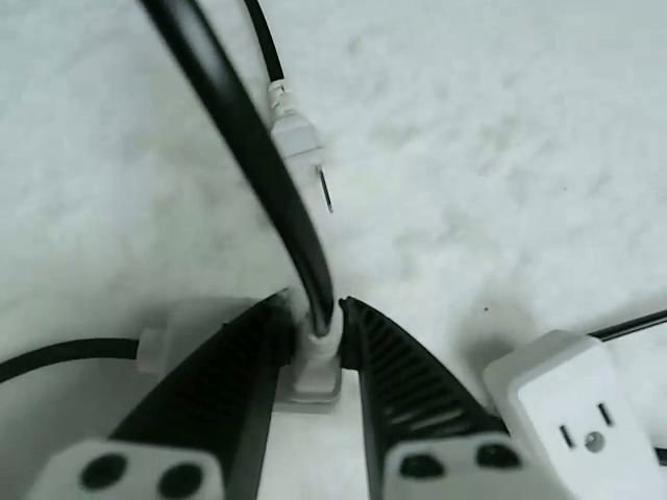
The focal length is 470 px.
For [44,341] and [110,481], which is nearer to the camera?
[110,481]

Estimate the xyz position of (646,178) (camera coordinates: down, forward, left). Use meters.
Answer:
(-0.024, 0.173, -0.116)

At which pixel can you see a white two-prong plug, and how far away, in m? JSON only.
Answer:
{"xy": [314, 368], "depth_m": 0.125}

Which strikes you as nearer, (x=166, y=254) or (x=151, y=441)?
(x=151, y=441)

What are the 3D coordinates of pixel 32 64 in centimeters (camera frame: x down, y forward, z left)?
(-6.0, 15.6, 9.7)

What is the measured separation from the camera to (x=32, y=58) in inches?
6.17

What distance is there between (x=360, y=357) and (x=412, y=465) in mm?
40

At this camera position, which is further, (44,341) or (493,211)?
(493,211)

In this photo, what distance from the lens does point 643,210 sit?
16.9 centimetres

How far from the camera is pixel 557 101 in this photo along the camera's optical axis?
0.177 meters

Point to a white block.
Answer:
(171, 332)

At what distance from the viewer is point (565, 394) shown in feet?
0.405

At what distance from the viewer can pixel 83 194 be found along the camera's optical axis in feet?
0.480

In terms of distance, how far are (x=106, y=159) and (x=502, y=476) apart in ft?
0.455

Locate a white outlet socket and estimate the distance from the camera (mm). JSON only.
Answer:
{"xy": [569, 400], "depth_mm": 123}

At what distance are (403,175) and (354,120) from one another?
26mm

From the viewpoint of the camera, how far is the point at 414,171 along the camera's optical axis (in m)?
0.162

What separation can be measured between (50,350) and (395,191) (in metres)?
0.114

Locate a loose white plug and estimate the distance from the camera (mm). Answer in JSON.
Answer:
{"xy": [298, 133], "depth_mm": 150}

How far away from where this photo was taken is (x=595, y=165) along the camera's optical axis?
17.1 centimetres

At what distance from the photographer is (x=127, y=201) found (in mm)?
147
